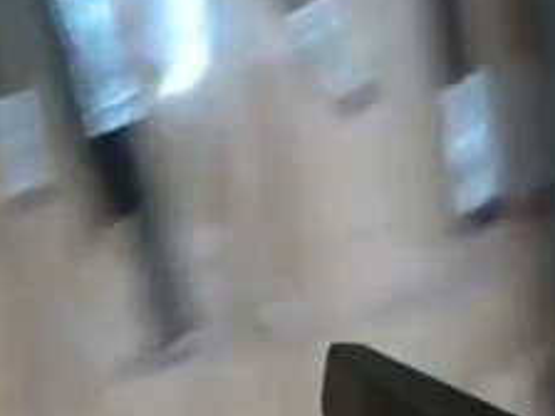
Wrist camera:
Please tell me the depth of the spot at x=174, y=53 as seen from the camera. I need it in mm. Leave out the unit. 257
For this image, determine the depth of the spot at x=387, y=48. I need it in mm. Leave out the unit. 274
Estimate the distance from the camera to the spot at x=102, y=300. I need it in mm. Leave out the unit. 259
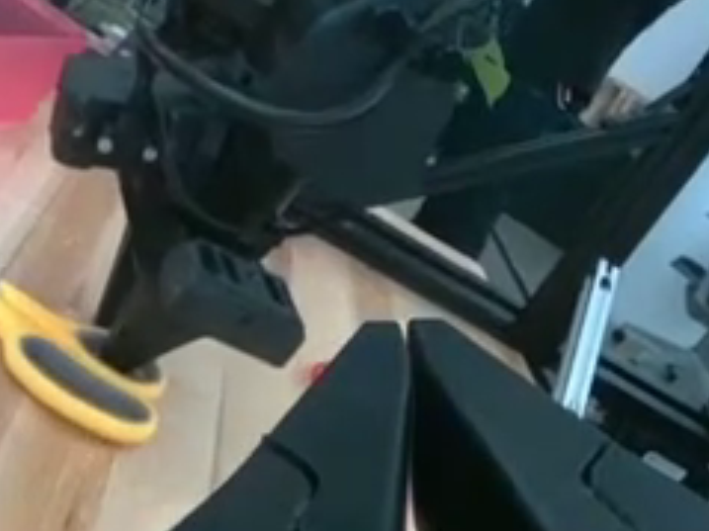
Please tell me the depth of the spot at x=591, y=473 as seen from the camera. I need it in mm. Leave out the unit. 71
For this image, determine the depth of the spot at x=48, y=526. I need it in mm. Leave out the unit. 348
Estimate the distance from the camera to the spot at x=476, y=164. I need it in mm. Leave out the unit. 775
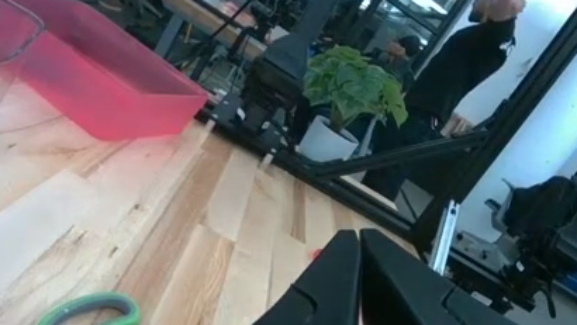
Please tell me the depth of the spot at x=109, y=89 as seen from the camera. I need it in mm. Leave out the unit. 500
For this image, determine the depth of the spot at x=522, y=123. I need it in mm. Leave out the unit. 727
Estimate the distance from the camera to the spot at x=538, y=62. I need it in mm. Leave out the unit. 709
